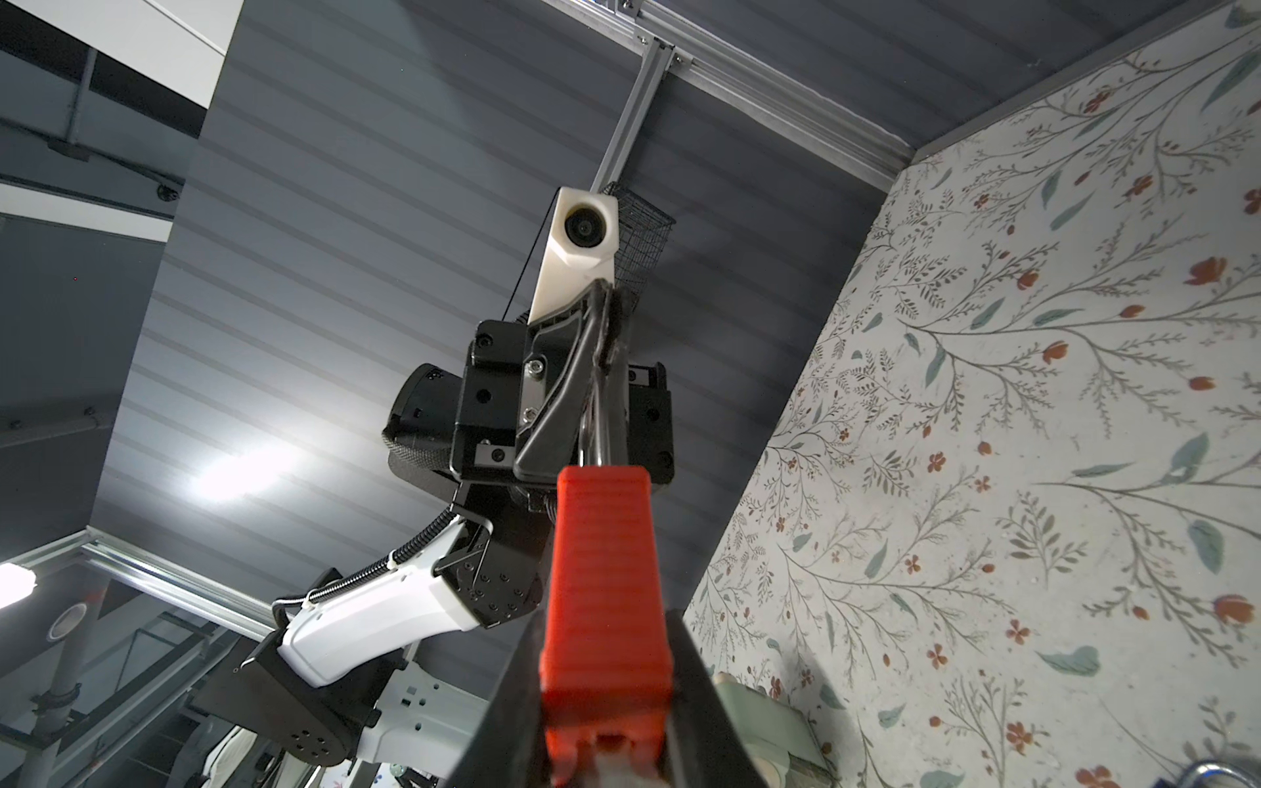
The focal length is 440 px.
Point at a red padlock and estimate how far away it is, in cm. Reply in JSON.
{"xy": [605, 546], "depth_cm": 8.3}
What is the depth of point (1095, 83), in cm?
35.9
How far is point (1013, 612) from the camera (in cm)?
26.4
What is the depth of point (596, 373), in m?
0.141
